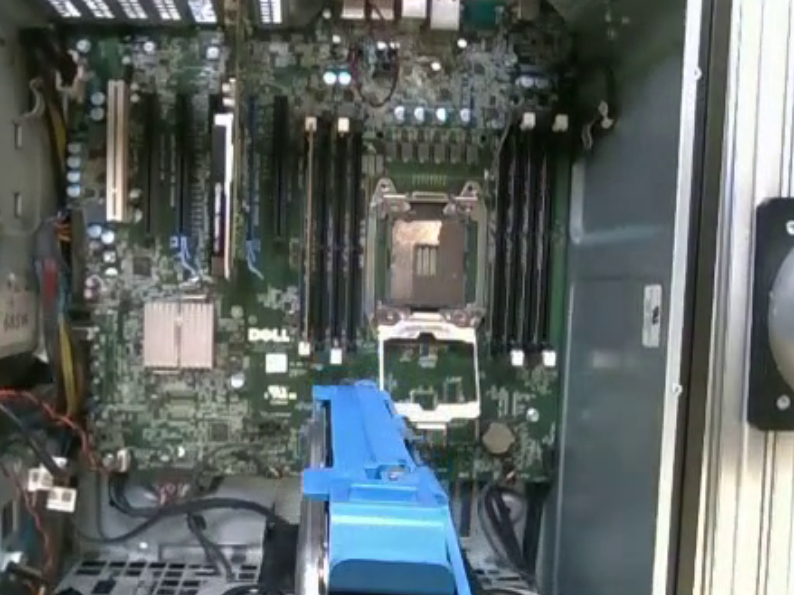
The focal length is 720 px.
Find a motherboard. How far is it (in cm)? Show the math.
Pixel: (322, 205)
Edge pixels: (75, 245), (563, 245)
Span in pixels = 563 − 75 = 488 px
Real span ≈ 31.3 cm
Distance = focal length × real span ÷ span in pixels = 720 × 31.3 ÷ 488 = 46.2 cm
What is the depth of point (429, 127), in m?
0.457
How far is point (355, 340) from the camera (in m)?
0.465
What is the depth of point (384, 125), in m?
0.456
